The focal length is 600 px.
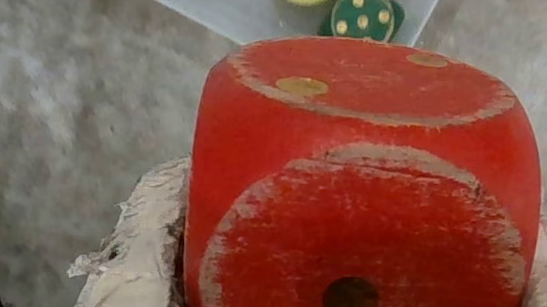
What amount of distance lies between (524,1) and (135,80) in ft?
1.050

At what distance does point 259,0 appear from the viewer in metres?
0.494

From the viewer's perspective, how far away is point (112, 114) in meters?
0.516

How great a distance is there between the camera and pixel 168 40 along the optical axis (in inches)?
19.84

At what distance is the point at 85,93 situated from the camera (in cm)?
51.4

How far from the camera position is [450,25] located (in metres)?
0.489

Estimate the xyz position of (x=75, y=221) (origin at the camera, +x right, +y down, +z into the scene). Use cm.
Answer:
(-17.7, 6.2, 53.1)

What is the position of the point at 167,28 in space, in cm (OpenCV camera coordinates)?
(-8.7, -10.0, 50.3)

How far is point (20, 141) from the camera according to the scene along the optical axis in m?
0.524

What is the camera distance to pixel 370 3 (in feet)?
1.442

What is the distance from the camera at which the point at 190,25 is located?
502mm

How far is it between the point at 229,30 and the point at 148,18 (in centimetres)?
6.8

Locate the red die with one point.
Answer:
(361, 216)
